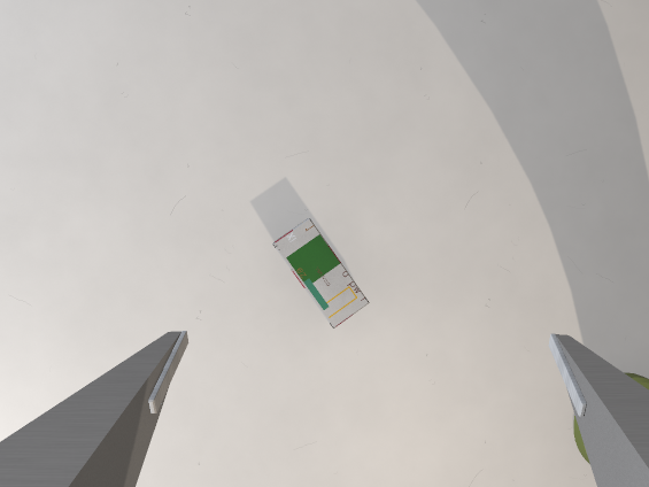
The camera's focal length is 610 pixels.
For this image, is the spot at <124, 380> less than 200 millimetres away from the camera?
Yes
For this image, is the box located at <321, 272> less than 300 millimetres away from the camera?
No
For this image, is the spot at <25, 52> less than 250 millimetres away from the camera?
No
